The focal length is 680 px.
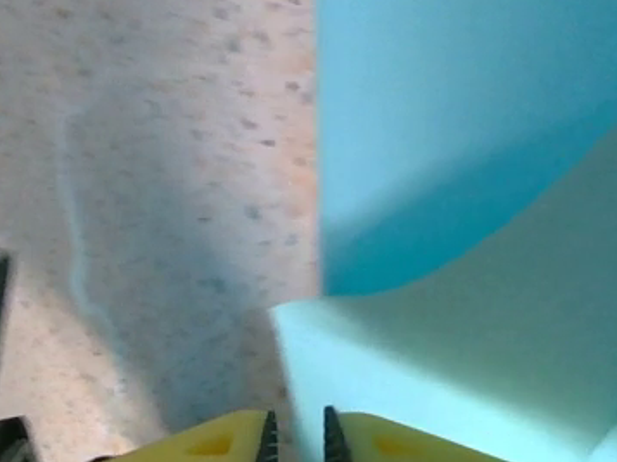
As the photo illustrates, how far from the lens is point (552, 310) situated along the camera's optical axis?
0.099 meters

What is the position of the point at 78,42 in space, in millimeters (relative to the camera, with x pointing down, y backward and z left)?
(-53, -185, 64)

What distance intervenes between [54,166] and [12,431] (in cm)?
8.4

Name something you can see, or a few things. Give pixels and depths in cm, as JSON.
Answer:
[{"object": "paper", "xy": [548, 289], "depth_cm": 9.8}]

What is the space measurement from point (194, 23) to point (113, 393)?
144 mm

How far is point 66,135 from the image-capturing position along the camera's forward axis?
0.208 meters

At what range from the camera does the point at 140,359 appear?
8.28 inches

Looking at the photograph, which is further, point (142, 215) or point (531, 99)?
point (142, 215)

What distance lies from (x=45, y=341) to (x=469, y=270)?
21.7cm

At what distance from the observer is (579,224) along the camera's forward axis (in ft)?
0.298

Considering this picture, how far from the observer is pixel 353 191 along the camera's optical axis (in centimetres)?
12.1

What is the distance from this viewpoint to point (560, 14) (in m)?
0.085

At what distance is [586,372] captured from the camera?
3.82 inches

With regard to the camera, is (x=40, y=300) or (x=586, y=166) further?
(x=40, y=300)

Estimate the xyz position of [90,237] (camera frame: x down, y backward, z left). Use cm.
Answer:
(0.2, -21.4, 6.9)

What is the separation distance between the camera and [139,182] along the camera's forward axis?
0.180m

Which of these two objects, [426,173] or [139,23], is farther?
[139,23]
